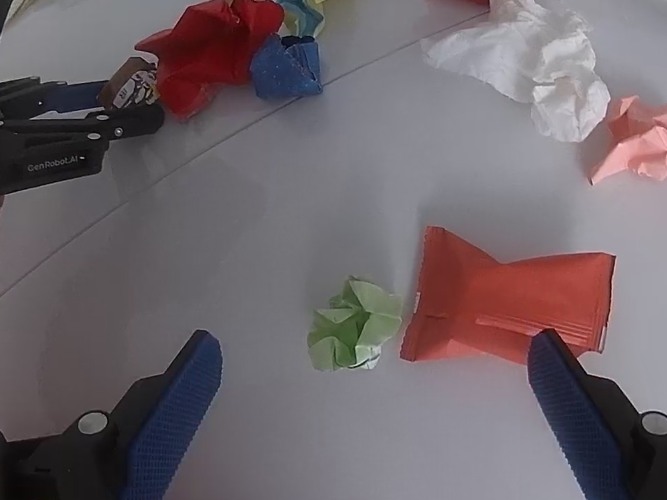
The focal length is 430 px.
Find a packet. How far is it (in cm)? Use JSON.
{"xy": [135, 85], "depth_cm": 23.3}
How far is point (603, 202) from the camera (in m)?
0.18
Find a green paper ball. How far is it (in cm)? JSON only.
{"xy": [351, 325], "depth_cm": 16.1}
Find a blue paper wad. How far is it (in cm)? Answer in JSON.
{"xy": [285, 68], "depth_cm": 19.6}
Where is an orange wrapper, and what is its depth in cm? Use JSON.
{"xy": [504, 306], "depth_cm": 15.3}
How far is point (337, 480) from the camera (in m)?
0.17
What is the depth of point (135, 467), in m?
0.06
